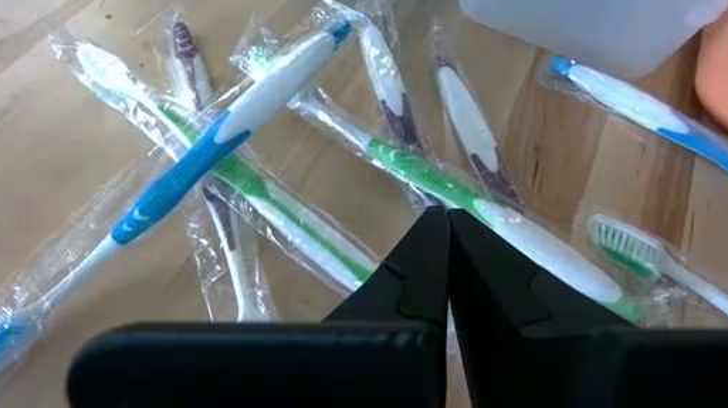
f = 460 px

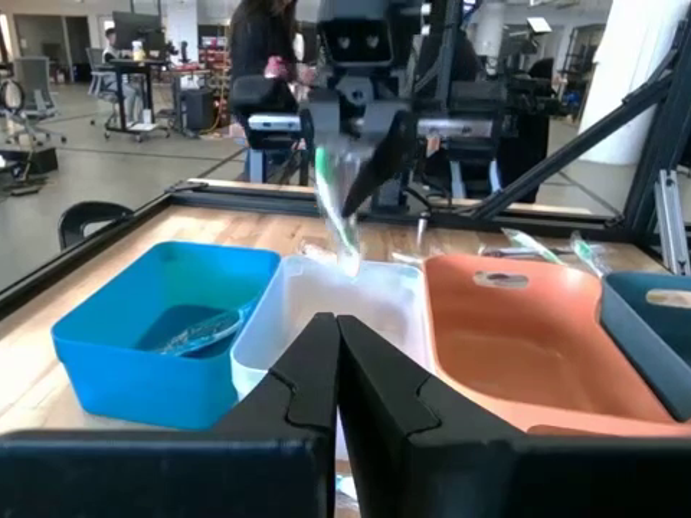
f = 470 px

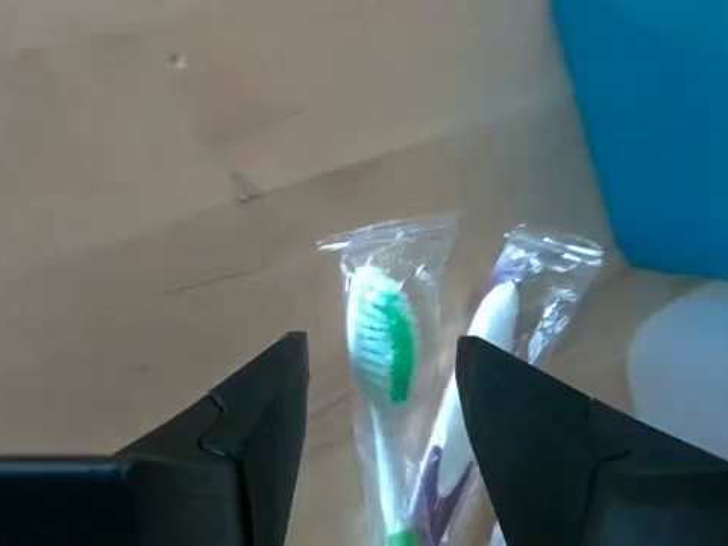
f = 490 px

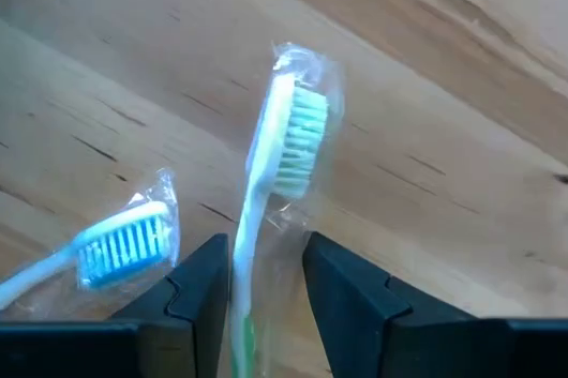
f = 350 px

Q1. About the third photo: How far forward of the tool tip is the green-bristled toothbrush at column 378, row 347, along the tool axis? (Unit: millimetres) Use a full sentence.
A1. For the fingertips to be even with the green-bristled toothbrush at column 378, row 347, the arm must advance 12 millimeters.

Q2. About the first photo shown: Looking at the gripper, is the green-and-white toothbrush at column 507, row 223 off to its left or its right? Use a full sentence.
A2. The green-and-white toothbrush at column 507, row 223 is positioned to the gripper's right.

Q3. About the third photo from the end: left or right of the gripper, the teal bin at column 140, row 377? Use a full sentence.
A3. To line up with the teal bin at column 140, row 377, the gripper must shift left.

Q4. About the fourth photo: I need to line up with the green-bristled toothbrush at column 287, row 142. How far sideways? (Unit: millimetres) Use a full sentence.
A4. Taken left-right from the claw, the green-bristled toothbrush at column 287, row 142 is located 3 millimeters right.

